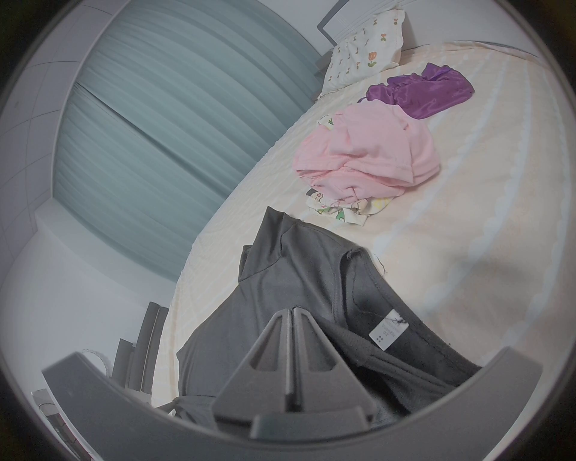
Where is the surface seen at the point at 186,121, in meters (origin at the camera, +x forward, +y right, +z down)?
(1.016, -0.878, -0.944)

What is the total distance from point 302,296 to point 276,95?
1532 millimetres

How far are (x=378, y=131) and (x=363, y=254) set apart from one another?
0.454ft

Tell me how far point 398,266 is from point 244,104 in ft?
4.981

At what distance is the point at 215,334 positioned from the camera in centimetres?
28.1

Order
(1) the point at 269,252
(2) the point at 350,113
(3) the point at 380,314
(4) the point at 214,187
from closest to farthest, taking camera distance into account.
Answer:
(3) the point at 380,314
(2) the point at 350,113
(1) the point at 269,252
(4) the point at 214,187

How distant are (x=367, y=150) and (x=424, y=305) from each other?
0.163 meters

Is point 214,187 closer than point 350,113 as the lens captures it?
No

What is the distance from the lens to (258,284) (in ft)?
0.869

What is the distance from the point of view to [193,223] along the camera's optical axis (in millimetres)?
1592

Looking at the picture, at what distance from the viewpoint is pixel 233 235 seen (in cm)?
53.6

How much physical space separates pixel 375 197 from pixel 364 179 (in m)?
0.026

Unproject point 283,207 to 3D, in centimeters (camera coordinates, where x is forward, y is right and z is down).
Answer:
(37.1, -1.0, -5.6)

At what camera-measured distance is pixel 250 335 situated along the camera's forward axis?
0.695ft

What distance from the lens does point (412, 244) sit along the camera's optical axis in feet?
0.423

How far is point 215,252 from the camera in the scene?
601 millimetres

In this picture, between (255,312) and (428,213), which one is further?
(255,312)

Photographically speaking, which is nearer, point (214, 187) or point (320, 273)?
point (320, 273)

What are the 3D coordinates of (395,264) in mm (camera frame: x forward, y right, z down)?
(134, 107, 33)

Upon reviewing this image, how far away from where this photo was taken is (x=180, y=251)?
1770 millimetres

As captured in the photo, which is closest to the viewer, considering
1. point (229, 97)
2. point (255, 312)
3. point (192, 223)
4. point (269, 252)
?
point (255, 312)

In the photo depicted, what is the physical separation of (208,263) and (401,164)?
0.673 m

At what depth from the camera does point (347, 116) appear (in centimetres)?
17.2
